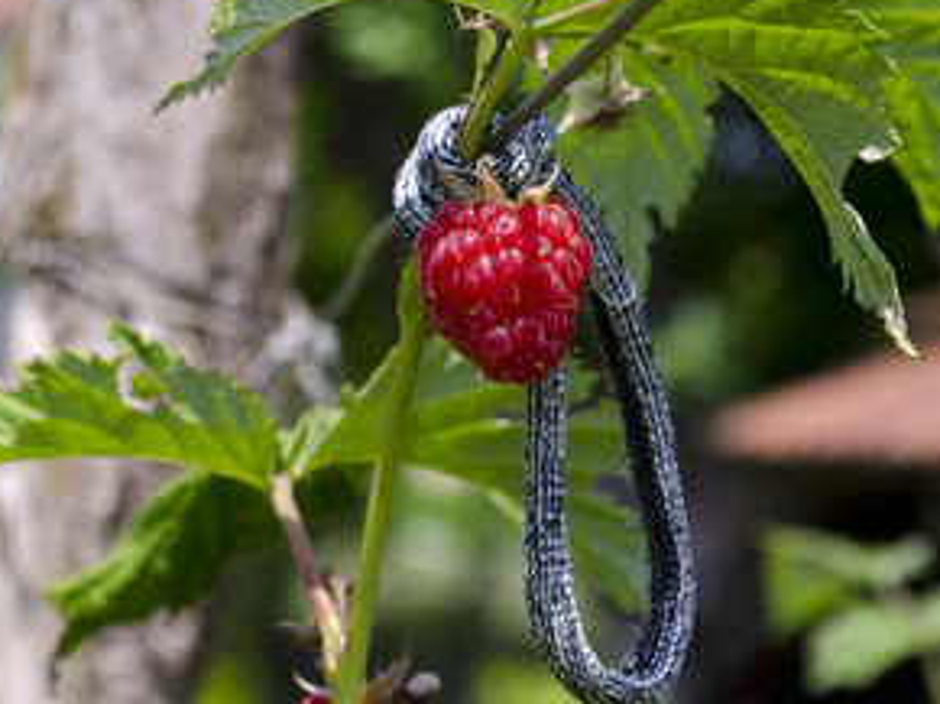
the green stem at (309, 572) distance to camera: 306 mm
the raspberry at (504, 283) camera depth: 263 mm
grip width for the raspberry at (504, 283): 20 mm
